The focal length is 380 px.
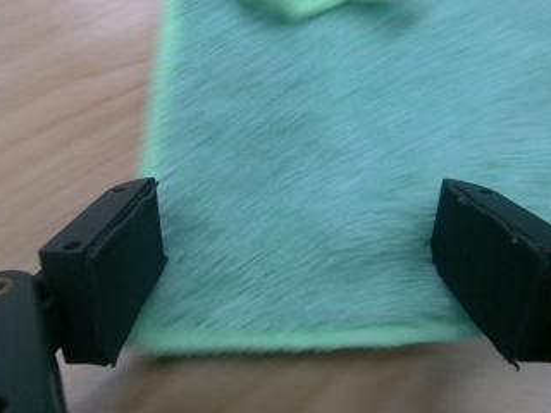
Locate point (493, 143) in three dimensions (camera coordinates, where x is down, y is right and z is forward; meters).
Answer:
(-0.019, 0.067, 0.115)

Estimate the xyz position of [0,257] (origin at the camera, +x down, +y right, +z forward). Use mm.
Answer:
(14, -76, 103)

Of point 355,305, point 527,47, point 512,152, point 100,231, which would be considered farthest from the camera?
point 527,47

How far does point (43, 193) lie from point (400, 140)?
0.11m

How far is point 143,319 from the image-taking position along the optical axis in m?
0.09

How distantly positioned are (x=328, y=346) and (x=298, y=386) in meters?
0.01

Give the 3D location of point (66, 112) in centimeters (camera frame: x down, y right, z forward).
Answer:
(-3.1, -6.8, 12.1)

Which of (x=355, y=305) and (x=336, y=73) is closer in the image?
(x=355, y=305)

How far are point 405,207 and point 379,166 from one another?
0.046ft

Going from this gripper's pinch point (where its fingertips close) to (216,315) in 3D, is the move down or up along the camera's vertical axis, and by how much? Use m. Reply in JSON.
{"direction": "down", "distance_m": 0.031}

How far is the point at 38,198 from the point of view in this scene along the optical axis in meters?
0.11

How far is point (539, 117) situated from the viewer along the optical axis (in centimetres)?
12.1

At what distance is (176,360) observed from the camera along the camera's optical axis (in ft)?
0.32

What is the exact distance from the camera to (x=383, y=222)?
3.94 inches

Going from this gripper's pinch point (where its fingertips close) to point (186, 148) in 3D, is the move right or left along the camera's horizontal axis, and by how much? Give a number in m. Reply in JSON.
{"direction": "left", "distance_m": 0.029}

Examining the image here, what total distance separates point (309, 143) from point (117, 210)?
56 millimetres

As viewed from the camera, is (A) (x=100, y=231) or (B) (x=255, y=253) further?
(B) (x=255, y=253)

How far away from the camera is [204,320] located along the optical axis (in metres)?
0.09

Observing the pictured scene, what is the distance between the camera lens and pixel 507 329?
0.07 meters

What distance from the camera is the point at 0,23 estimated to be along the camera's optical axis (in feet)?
0.43

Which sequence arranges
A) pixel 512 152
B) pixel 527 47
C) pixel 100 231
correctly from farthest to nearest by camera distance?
pixel 527 47 → pixel 512 152 → pixel 100 231

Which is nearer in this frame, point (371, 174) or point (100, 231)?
point (100, 231)

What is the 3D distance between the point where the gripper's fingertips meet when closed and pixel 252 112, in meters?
0.03

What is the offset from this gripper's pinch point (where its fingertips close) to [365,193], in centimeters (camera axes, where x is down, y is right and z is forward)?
(0.1, 2.1, -0.4)

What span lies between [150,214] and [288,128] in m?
0.05

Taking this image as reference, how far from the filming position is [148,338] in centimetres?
9.7

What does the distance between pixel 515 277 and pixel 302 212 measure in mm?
50
